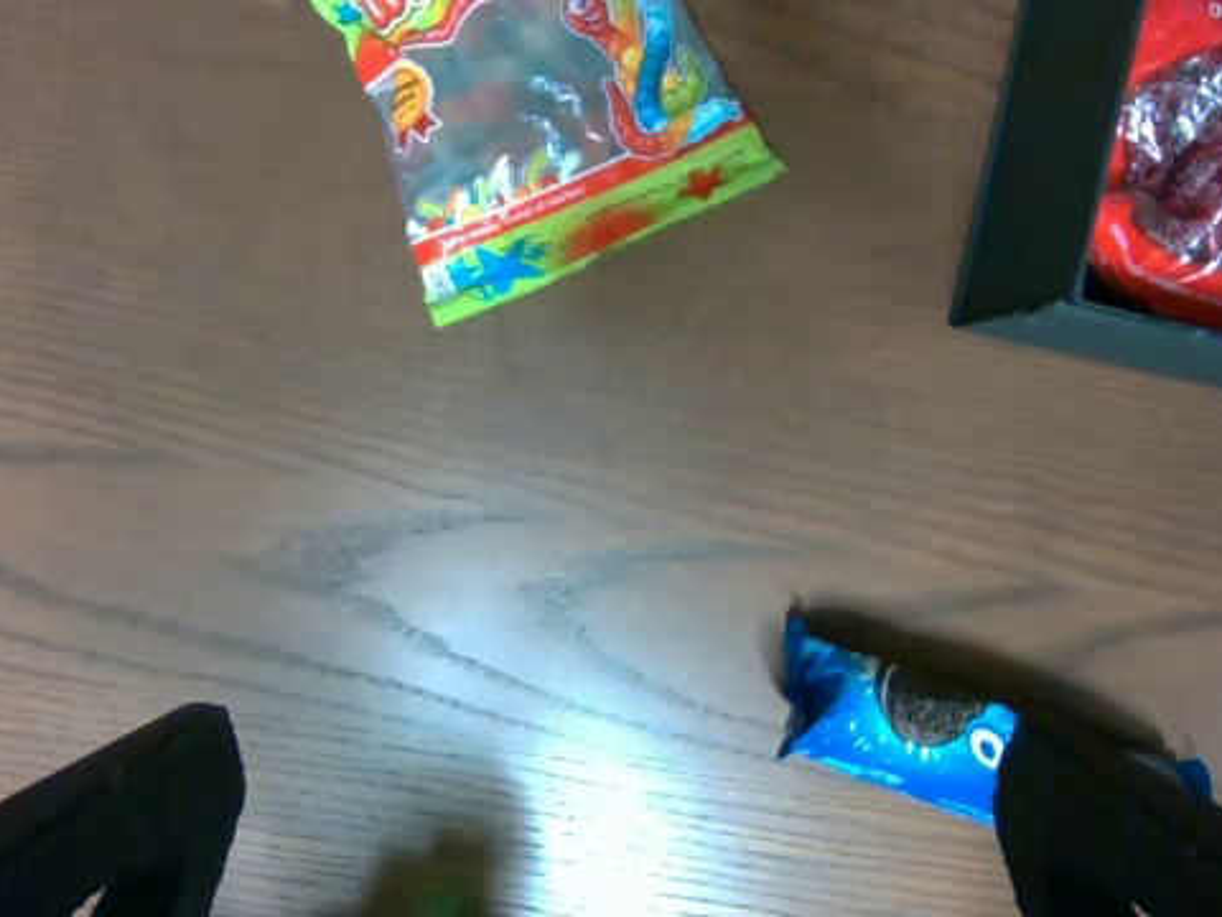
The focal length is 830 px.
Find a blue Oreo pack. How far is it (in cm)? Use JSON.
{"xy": [915, 739], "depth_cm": 29.9}
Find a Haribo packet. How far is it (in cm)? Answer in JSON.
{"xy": [568, 123], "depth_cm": 29.2}
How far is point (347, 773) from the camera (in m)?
0.34
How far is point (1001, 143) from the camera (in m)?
0.32
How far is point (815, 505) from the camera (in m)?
0.33
